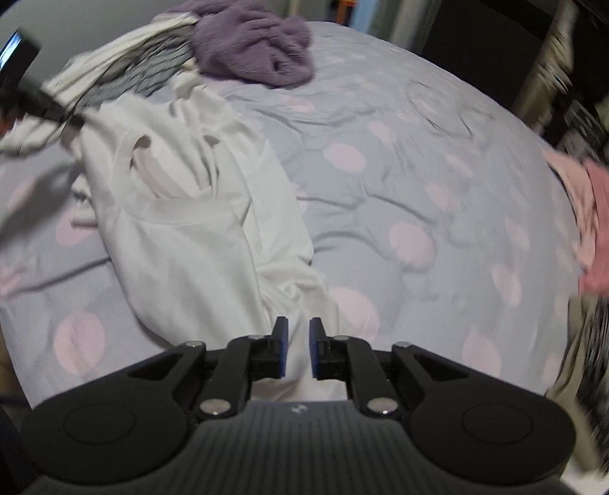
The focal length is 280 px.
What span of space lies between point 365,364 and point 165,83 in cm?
67.4

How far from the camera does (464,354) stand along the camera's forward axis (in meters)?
0.283

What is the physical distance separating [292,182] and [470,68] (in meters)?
2.270

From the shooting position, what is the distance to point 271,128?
44.6 cm

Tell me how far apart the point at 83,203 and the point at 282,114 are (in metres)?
0.365

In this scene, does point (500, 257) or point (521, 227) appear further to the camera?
point (521, 227)

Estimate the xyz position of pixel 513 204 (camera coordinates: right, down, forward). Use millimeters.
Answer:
(468, -115, 488)

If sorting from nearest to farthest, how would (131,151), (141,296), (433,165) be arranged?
(141,296)
(131,151)
(433,165)

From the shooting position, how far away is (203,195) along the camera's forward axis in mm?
335

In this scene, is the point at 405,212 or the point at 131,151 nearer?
the point at 131,151

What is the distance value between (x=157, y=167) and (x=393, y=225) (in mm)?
317

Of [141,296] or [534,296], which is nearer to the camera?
[141,296]

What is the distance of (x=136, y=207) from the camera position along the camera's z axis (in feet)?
0.841

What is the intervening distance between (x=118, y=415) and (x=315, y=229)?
0.312 meters

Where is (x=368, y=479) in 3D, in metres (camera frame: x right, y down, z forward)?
(0.011, 0.037, 0.035)

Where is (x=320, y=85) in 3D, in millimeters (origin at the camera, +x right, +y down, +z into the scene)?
(50, -409, 592)

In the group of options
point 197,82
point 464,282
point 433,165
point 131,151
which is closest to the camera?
point 131,151

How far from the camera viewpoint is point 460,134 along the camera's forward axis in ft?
2.011

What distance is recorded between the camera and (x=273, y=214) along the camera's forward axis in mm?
338

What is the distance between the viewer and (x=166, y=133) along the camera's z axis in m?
0.379

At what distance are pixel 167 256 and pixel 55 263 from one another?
0.183m

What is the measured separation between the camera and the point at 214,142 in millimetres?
368

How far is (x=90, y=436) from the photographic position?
37mm
